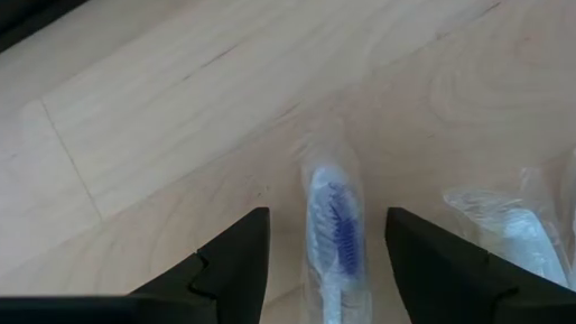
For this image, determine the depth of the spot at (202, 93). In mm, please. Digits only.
115
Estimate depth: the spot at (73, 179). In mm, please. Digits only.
120
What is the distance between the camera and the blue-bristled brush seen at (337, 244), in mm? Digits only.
107
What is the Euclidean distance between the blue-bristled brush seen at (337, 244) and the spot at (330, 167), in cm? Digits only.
2.3
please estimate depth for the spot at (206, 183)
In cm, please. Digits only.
11.6
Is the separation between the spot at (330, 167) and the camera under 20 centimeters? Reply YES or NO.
YES.
